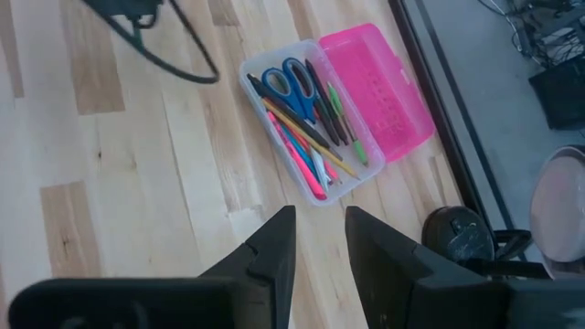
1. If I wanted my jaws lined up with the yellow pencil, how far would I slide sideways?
1.9 cm left
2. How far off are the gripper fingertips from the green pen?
roughly 35.0 cm
